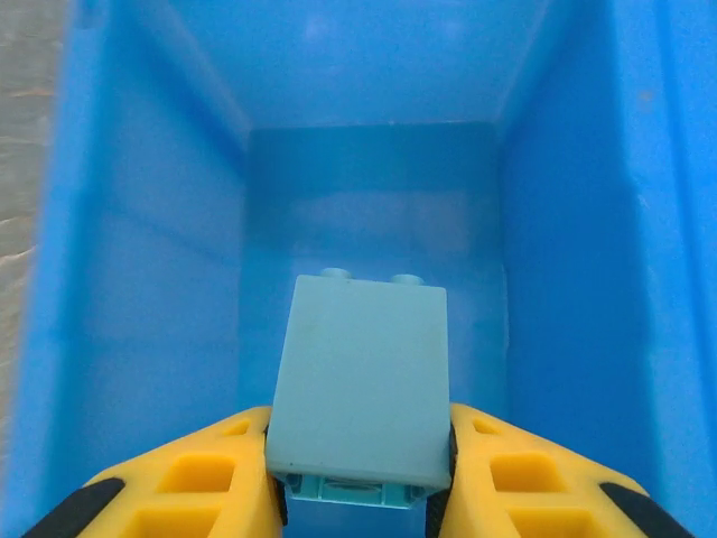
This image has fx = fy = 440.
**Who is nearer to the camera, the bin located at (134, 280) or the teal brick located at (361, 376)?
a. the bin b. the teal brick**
b

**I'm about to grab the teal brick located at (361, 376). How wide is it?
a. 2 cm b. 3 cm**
b

